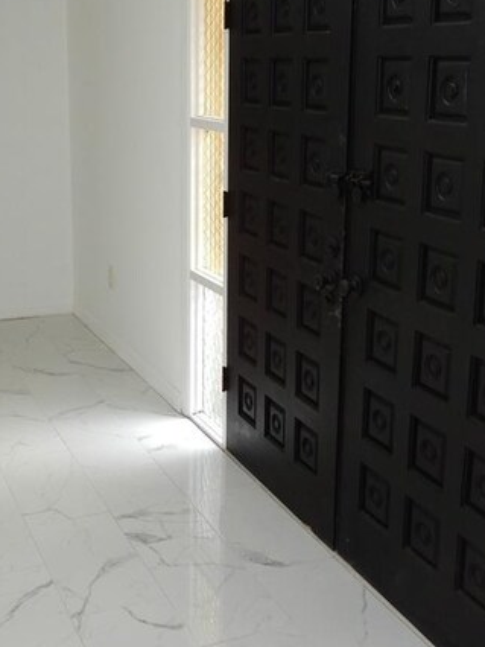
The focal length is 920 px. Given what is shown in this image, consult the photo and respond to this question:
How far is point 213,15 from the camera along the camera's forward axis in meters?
3.74

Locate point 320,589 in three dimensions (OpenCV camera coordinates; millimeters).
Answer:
(245, 840, 2971)

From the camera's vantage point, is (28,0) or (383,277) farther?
(28,0)

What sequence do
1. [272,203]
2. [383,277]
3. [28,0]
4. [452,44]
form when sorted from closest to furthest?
[452,44] < [383,277] < [272,203] < [28,0]

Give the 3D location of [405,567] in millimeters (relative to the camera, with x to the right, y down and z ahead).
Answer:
(485, 722, 2795)

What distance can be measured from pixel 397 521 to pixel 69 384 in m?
2.39

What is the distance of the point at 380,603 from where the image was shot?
9.54 feet

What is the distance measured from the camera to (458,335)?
7.96 feet

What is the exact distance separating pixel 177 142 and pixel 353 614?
7.11ft

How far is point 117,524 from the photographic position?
3.35 m

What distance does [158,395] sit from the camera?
4.60 metres

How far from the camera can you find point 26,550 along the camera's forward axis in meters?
3.17

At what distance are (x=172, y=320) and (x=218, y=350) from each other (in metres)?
0.44

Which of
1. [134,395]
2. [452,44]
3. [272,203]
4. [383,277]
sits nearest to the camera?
[452,44]

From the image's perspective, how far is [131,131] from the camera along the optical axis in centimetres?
462

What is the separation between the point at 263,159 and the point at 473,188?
1186mm

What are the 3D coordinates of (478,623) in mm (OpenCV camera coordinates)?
(626, 792, 2504)

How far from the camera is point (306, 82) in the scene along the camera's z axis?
3003 mm

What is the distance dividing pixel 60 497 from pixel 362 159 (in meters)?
1.76

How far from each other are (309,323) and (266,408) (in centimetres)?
53

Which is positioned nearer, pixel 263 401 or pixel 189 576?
pixel 189 576

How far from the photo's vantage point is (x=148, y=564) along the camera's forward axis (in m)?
3.10

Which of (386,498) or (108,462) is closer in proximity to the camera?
(386,498)
